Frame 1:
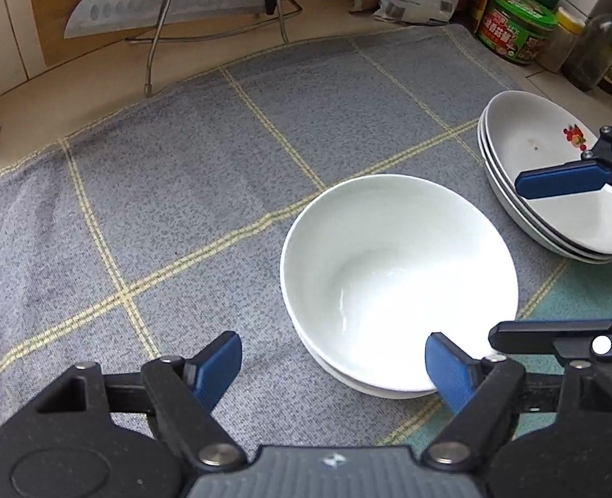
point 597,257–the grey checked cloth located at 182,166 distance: 32.3 centimeters
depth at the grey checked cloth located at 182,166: 26.8 centimeters
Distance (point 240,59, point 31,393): 31.5 centimeters
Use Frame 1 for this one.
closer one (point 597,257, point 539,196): point 539,196
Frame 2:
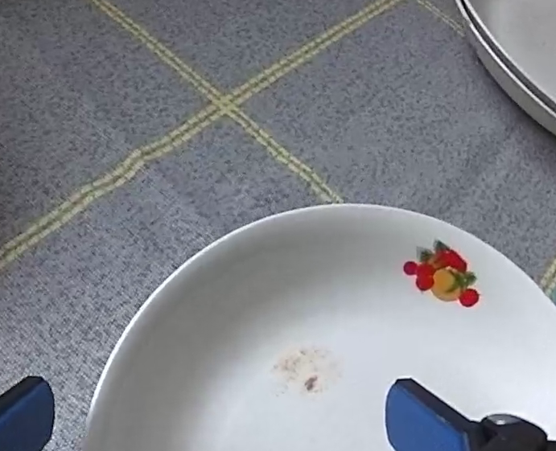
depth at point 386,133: 27.0 centimeters
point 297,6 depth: 30.1 centimeters
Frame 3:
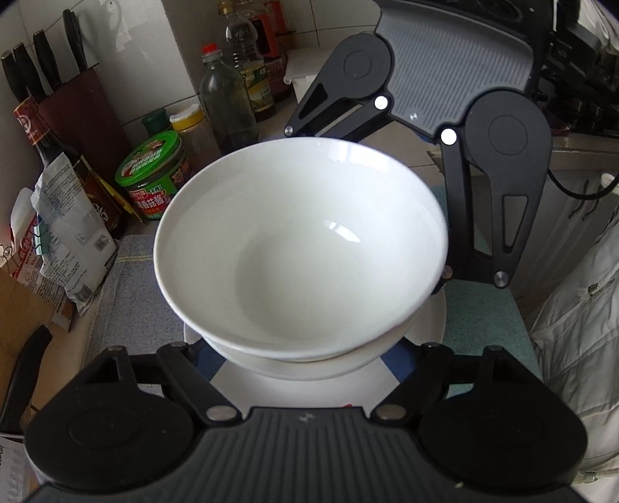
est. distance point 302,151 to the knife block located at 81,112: 36.6 centimeters
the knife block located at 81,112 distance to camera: 26.7 centimeters
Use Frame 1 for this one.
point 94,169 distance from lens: 25.8 centimeters
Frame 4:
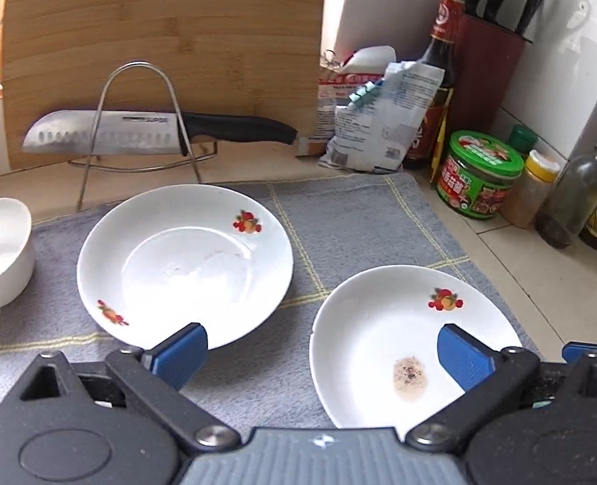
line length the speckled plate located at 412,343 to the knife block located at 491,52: 39.1 centimeters
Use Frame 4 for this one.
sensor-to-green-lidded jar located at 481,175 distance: 39.5 centimeters
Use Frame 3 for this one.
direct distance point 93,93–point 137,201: 19.1 centimeters
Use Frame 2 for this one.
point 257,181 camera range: 24.3 centimeters
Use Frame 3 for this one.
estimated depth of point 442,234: 9.4 centimeters
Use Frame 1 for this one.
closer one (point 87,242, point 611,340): point 611,340
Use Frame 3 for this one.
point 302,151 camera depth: 14.1 centimeters
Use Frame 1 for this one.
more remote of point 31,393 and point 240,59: point 240,59
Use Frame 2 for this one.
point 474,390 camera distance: 21.2 centimeters
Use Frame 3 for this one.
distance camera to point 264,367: 8.9 centimeters
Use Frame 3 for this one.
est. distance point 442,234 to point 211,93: 38.2 centimeters
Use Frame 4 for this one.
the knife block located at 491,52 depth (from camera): 39.6 centimeters
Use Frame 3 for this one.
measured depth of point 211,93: 34.2 centimeters
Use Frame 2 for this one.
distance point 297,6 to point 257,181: 11.5 centimeters
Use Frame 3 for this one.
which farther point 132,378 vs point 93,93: point 93,93
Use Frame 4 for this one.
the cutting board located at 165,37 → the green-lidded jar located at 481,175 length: 38.2 centimeters
